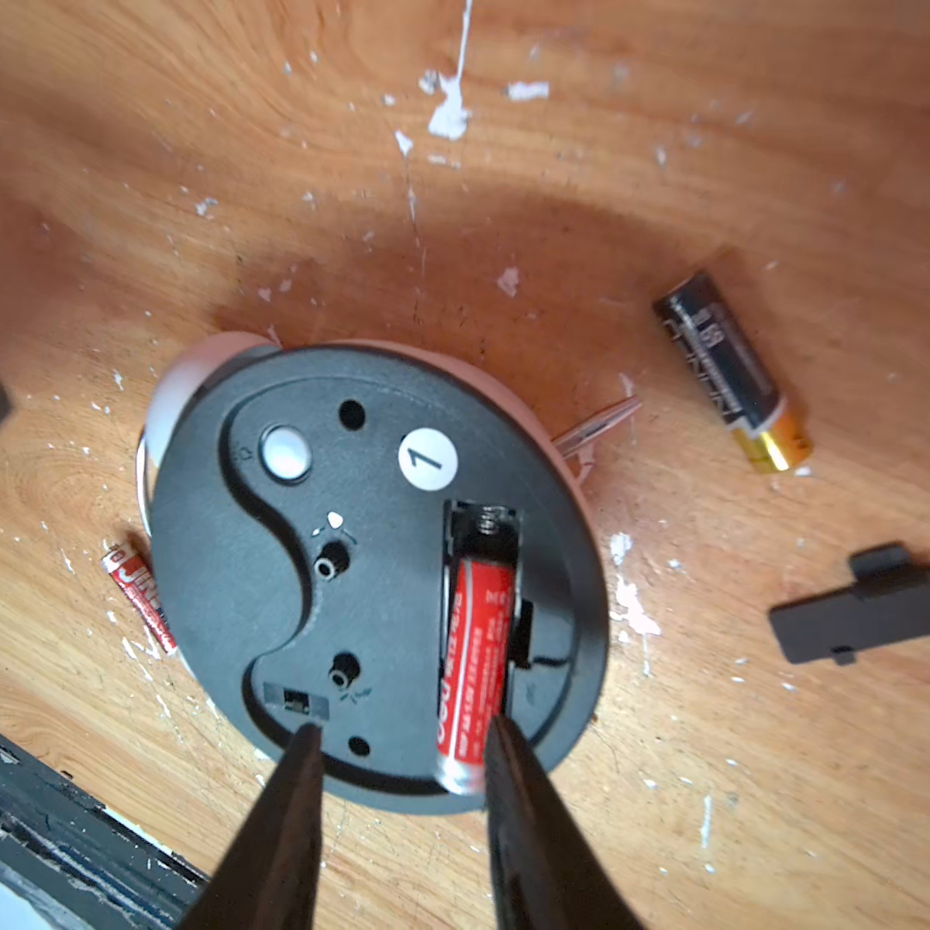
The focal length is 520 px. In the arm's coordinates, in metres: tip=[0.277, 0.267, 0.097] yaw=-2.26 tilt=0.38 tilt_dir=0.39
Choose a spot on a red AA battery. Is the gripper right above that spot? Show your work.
Red AA battery: pixel (483, 602)
Going straight down, the gripper lands at: (449, 663)
Error right in the image ≈ 0.006 m
Error up in the image ≈ 0.014 m
Image right, in the arm's axes = (cos(yaw), sin(yaw)) = (cos(-2.26), sin(-2.26)) = (-0.636, -0.772)
Image up, in the arm's axes = (-sin(yaw), cos(yaw)) = (0.772, -0.636)
Move = error right × image right + error up × image up = 0.006 × (-0.636, -0.772) + 0.014 × (0.772, -0.636) = (0.007, -0.014) m
New position = tip + move = (0.277, 0.267) + (0.007, -0.014) = (0.284, 0.253) m
Distance to move = √(0.007² + (-0.014)²) = 0.016 m
Lined up (within 0.02 m)? 0.016 < 0.02, so yes
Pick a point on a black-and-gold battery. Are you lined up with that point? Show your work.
Black-and-gold battery: pixel (696, 315)
Going straight down, the gripper lands at: (449, 663)
Error right in the image ≈ 0.046 m
Error up in the image ≈ 0.070 m
Image right, in the arm's axes = (cos(yaw), sin(yaw)) = (cos(-2.26), sin(-2.26)) = (-0.636, -0.772)
Image up, in the arm's axes = (-sin(yaw), cos(yaw)) = (0.772, -0.636)
Move = error right × image right + error up × image up = 0.046 × (-0.636, -0.772) + 0.070 × (0.772, -0.636) = (0.025, -0.080) m
New position = tip + move = (0.277, 0.267) + (0.025, -0.080) = (0.302, 0.187) m
Distance to move = √(0.025² + (-0.080)²) = 0.084 m
Lined up (within 0.02 m)? 0.084 ≥ 0.02, so no
